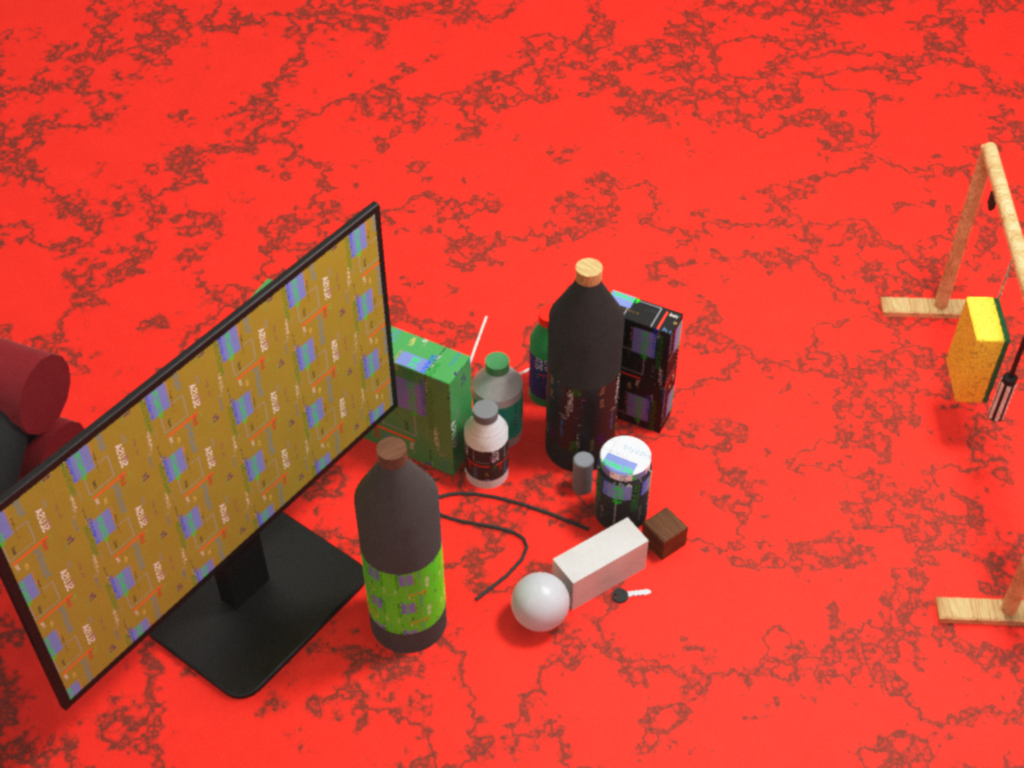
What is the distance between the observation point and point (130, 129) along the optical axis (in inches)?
89.15

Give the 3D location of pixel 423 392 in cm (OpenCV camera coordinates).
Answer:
(-10.5, 1.0, 170.2)

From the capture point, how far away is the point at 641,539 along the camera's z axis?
1.66 m

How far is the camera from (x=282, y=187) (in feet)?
7.12

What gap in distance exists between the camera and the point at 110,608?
142.4 cm

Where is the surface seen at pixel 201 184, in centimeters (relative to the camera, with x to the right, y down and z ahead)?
(-47.1, -30.3, 217.4)

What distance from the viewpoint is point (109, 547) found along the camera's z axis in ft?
4.51

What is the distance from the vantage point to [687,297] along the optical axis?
200.7cm

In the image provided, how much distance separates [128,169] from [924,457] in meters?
1.25

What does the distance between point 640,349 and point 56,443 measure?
688 mm

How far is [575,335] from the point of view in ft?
5.33

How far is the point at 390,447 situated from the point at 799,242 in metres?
0.90

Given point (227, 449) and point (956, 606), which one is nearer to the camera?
point (227, 449)

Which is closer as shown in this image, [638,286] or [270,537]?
[270,537]

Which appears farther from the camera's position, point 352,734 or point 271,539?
point 271,539

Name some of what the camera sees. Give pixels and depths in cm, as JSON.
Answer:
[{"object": "screwdriver", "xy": [1005, 389], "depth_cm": 166.2}]

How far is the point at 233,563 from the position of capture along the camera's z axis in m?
1.59

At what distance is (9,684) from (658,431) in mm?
832
